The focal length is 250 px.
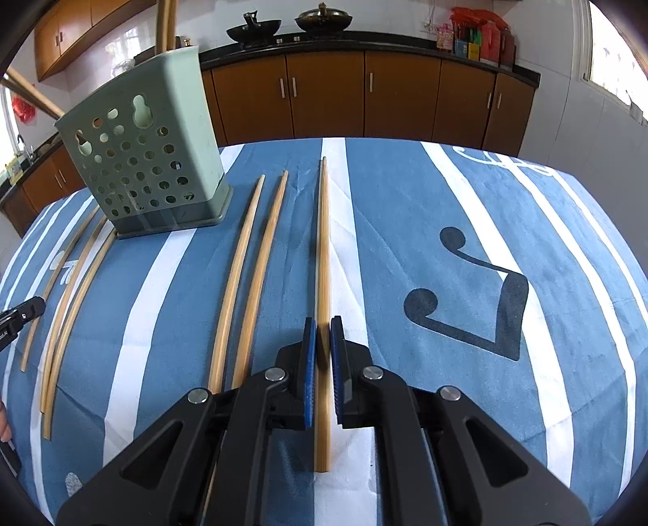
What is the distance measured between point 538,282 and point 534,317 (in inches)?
1.45

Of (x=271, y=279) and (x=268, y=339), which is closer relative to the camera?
(x=268, y=339)

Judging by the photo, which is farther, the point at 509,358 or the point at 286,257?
the point at 286,257

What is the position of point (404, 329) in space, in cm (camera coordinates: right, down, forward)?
(4.5, 3.7, 13.0)

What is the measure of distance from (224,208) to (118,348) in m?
0.145

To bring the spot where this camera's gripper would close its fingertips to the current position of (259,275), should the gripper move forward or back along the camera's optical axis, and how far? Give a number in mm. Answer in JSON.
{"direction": "forward", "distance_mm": 25}

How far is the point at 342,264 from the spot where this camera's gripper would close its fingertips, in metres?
0.050

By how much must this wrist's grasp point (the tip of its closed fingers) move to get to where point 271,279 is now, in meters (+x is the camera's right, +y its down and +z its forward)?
(-0.034, -0.026, 0.027)

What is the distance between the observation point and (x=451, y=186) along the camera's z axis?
0.224 metres

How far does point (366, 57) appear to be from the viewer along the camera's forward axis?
898 millimetres

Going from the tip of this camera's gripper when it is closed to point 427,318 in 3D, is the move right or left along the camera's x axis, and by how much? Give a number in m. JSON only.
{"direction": "right", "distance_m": 0.059}

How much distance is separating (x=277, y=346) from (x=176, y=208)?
0.471ft

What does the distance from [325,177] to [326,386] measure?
0.184 m

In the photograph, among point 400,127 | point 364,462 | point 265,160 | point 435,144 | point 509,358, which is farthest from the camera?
point 400,127

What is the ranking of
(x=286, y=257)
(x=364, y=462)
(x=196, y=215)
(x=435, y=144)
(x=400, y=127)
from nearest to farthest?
1. (x=364, y=462)
2. (x=286, y=257)
3. (x=196, y=215)
4. (x=435, y=144)
5. (x=400, y=127)

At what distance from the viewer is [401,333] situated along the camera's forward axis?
0.423ft

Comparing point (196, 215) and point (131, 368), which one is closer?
point (131, 368)

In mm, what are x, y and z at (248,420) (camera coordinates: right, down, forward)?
(-20, 41, 54)

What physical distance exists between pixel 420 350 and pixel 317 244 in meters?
0.098

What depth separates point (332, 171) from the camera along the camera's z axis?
241mm

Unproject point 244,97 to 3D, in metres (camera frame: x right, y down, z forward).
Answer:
(-0.406, -0.845, 1.025)

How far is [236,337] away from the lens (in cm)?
13.1

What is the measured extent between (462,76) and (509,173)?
48.28 inches

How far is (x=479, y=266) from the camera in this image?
0.515ft

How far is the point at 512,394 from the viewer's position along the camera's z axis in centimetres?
9.6

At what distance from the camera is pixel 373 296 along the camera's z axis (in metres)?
0.146

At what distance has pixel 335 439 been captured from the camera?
9.5cm
